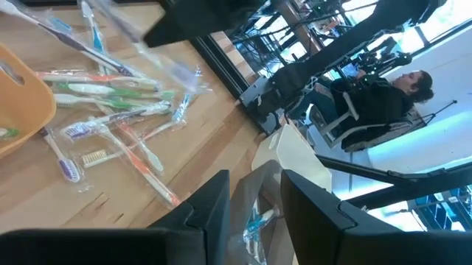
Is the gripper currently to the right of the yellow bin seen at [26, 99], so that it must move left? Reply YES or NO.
YES.
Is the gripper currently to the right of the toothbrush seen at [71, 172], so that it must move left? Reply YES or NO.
YES.
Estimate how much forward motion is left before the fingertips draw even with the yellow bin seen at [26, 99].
15.4 centimeters along the approach axis.
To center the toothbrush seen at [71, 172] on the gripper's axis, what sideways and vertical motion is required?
Shift 21.0 centimeters left and 8.4 centimeters down.
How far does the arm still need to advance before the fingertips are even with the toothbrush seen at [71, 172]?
Approximately 15.3 centimeters.
